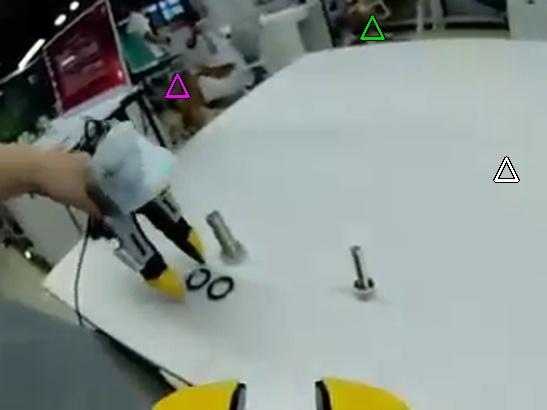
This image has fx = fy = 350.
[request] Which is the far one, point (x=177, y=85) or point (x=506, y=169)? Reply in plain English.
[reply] Of point (x=177, y=85) and point (x=506, y=169), the more distant from the viewpoint is point (x=177, y=85).
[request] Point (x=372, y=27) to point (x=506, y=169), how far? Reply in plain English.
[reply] As the crow flies, point (x=372, y=27) to point (x=506, y=169) is 447.4cm.
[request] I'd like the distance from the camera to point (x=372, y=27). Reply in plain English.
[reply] Point (x=372, y=27) has a depth from the camera of 411.6cm.
